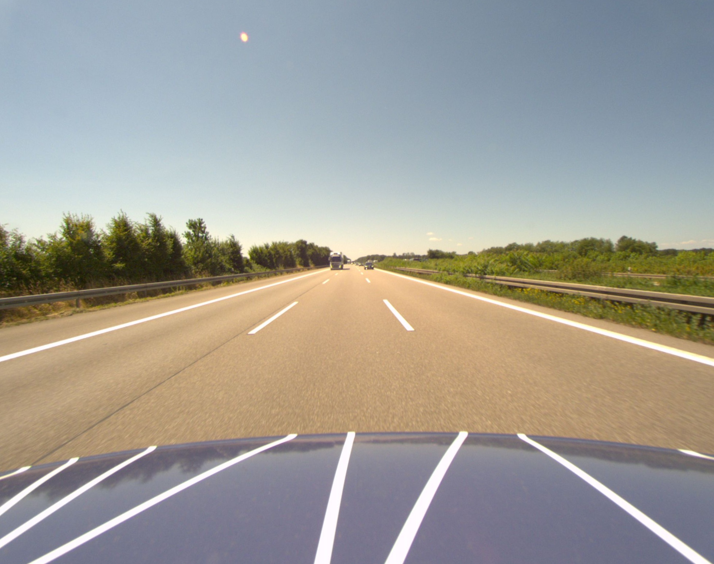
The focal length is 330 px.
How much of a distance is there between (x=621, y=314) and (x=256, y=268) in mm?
41287

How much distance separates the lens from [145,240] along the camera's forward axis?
21.0m

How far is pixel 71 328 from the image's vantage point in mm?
9277

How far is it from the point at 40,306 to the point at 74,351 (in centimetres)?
592

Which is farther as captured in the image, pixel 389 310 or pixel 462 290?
pixel 462 290

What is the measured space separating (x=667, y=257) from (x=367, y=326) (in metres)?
45.0

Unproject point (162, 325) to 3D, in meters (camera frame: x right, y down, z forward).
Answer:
(-5.61, 1.24, 9.52)

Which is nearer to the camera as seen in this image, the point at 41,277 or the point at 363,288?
the point at 41,277

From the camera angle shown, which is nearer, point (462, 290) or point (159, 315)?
point (159, 315)

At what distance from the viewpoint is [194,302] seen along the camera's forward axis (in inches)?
610

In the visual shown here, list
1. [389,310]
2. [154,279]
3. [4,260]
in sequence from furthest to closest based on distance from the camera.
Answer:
[154,279] > [4,260] > [389,310]

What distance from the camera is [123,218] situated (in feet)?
62.6

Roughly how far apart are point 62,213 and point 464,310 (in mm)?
18372

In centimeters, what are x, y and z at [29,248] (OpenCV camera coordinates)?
(-1385, -142, 1371)

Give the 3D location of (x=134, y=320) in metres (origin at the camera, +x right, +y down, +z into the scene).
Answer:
(-7.05, 1.21, 10.44)

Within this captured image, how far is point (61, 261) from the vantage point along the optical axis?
50.5ft

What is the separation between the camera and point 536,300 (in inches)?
434

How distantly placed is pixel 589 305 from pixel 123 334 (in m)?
12.2

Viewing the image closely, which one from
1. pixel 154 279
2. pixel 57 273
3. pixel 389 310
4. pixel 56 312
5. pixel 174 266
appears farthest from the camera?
pixel 174 266

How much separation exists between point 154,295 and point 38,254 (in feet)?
18.6

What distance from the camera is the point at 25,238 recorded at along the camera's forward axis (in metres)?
13.4

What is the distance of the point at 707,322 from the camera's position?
5.97m

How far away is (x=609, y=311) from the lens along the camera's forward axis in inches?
324
